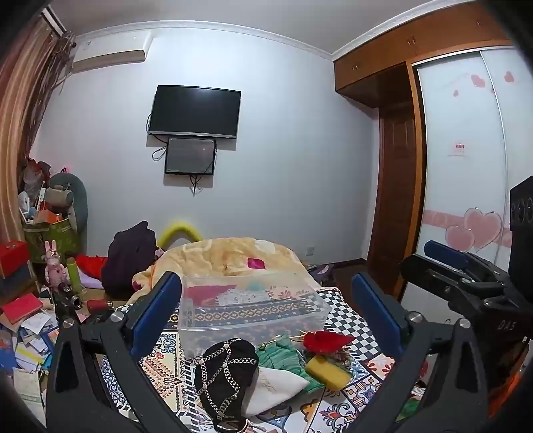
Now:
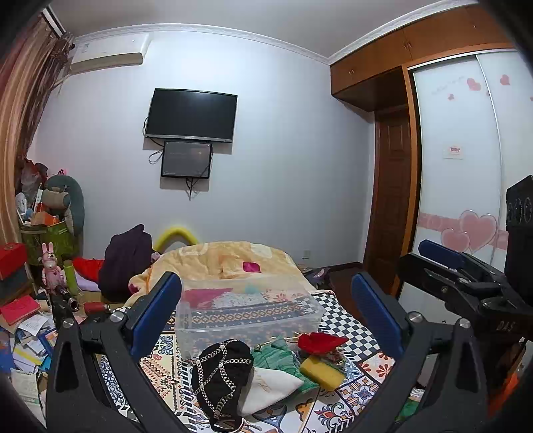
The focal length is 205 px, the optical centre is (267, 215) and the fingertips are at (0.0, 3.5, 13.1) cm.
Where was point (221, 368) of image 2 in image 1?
[225, 368]
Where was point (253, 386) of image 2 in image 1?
[257, 387]
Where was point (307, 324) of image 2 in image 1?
[312, 322]
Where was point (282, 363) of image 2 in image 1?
[287, 363]
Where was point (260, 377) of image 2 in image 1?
[264, 377]
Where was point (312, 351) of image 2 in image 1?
[318, 350]
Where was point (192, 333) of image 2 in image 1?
[195, 331]
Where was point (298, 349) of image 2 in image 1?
[304, 348]
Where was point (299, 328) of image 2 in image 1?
[304, 326]
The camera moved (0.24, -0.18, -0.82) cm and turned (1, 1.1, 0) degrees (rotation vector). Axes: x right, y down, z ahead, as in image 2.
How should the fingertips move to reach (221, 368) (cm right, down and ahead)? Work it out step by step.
Match in image 1: (225, 368)
Lens distortion: too large to triangulate
Depth ≈ 19.4 cm
Right of the camera ≈ -5.5 cm
Down from the camera ≈ 18.7 cm
Offset = (right, down, depth) − fingertips = (-5.5, 18.7, 19.4) − (0.0, 3.5, 13.1) = (-5.5, 15.2, 6.3) cm
Between the fingers? no
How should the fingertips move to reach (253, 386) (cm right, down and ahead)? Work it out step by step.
Match in image 1: (257, 387)
Lens distortion: too large to triangulate
Depth ≈ 19.5 cm
Right of the camera ≈ -1.8 cm
Down from the camera ≈ 22.2 cm
Offset = (right, down, depth) − fingertips = (-1.8, 22.2, 19.5) − (0.0, 3.5, 13.1) = (-1.8, 18.7, 6.4) cm
Between the fingers? no
